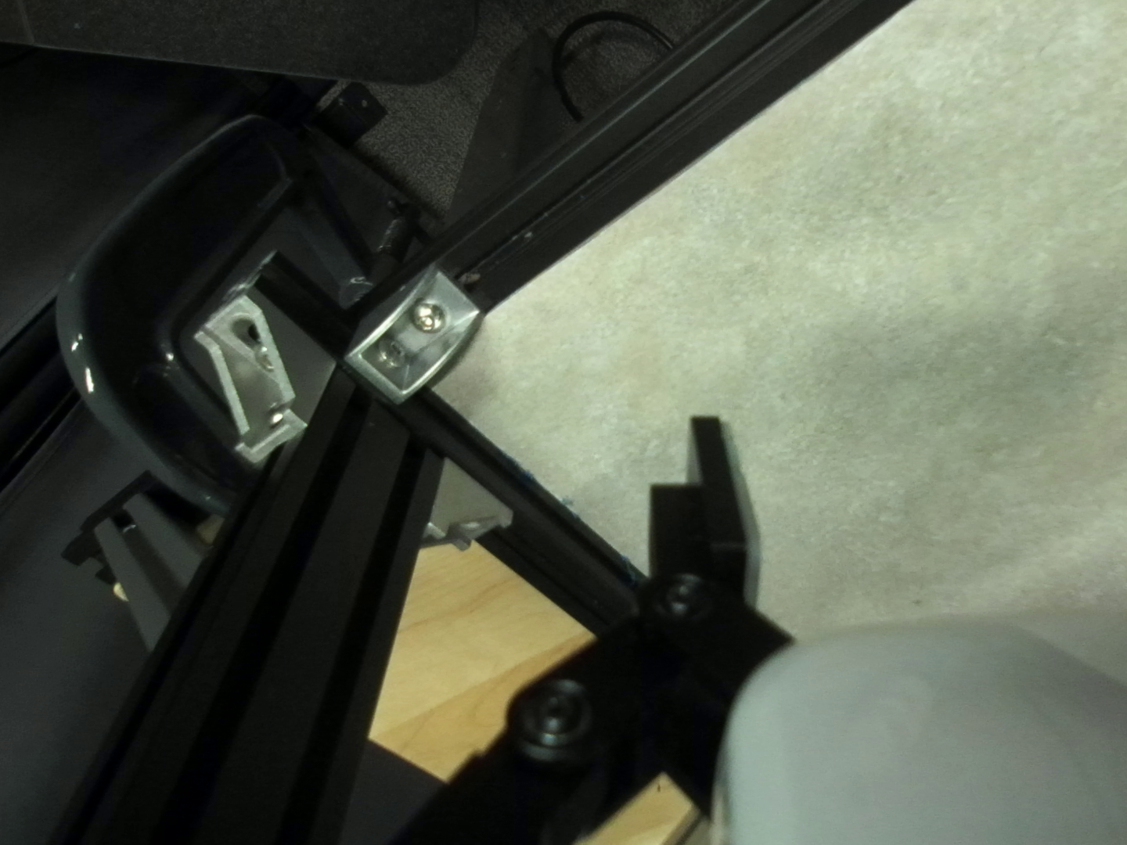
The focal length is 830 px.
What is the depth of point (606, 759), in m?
0.096
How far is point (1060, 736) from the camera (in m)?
0.069
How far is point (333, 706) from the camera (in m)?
0.166
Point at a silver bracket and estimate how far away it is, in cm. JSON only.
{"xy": [415, 329], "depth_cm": 22.6}
